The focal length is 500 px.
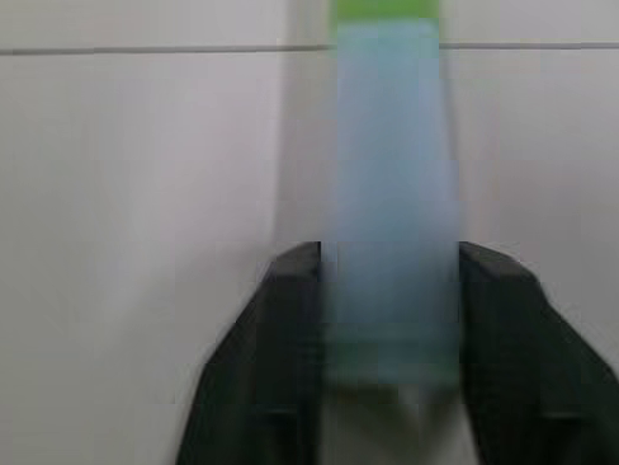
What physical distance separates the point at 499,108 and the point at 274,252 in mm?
61

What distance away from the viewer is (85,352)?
95 millimetres

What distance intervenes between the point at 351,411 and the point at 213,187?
5.7 cm

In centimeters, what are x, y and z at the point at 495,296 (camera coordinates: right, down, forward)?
(2.6, 0.9, 6.9)

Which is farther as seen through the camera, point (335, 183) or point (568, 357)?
point (335, 183)

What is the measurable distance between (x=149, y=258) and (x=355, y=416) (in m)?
0.053

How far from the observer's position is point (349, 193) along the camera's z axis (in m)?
0.093

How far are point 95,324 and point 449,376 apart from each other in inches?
2.62

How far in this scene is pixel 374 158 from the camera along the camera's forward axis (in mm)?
95

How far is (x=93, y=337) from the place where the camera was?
0.097m

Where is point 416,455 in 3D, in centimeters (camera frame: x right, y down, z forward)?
(1.8, 3.7, 8.2)

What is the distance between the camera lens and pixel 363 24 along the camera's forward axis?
4.35 inches

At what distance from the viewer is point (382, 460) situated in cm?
8.2

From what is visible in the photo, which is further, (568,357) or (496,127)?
(496,127)

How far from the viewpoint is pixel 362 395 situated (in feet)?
0.273

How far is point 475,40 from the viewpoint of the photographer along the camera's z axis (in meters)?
0.126

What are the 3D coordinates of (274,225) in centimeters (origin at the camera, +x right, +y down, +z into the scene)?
(-0.7, -0.2, 10.8)

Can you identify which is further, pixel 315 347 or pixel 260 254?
pixel 260 254

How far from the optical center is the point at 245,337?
6.9 cm

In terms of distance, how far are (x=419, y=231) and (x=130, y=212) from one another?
63mm
